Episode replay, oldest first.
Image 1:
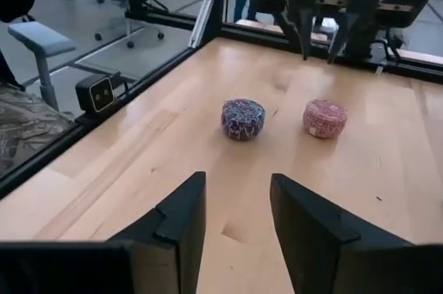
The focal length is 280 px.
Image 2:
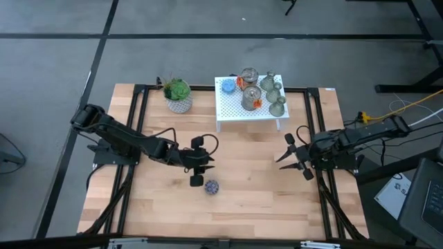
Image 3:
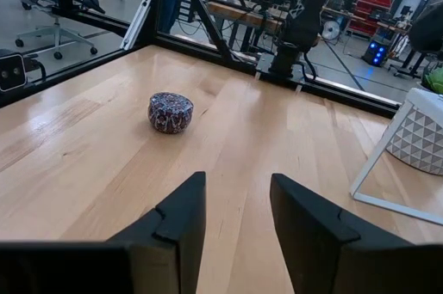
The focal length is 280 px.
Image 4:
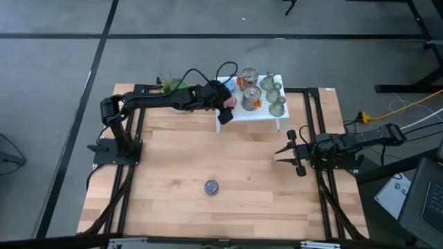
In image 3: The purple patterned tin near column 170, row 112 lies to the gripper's left.
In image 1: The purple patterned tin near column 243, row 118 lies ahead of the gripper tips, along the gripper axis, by 270 mm.
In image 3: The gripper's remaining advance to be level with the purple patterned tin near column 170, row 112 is 263 mm.
